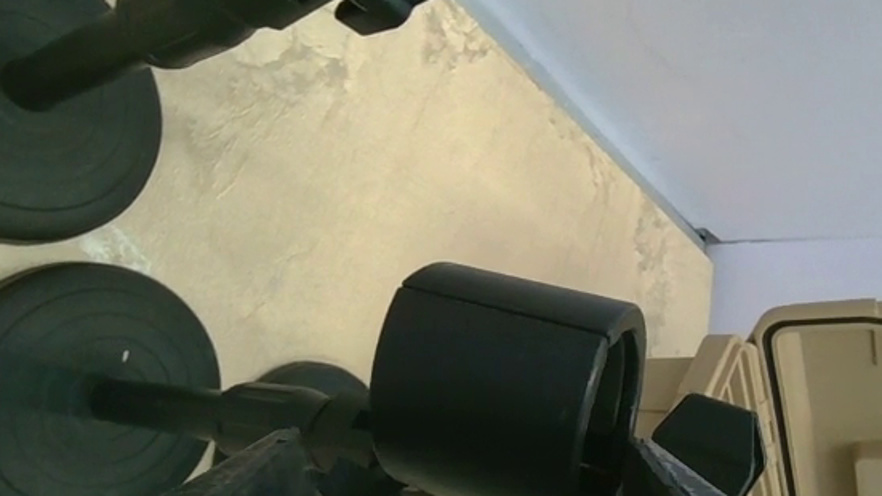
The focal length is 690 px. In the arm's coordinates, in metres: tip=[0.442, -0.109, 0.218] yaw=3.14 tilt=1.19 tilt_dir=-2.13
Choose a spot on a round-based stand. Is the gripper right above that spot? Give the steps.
Round-based stand: at (76, 327)
Going straight down, the gripper lands at: (355, 441)
Gap right in the image ≈ -0.001 m
Gap up in the image ≈ 0.035 m
Image right, in the arm's axes = (cos(yaw), sin(yaw)) = (cos(3.14), sin(3.14)) = (-1.000, 0.002)
Image up, in the arm's axes = (-sin(yaw), cos(yaw)) = (-0.002, -1.000)
Move = gap right × image right + gap up × image up = -0.001 × (-1.000, 0.002) + 0.035 × (-0.002, -1.000) = (0.001, -0.035) m
Target = tip + move = (0.442, -0.109) + (0.001, -0.035) = (0.443, -0.144) m
Length of the move = √(0.001² + (-0.035)²) = 0.035 m
Lined up (within 0.02 m)? 0.035 ≥ 0.02, so no
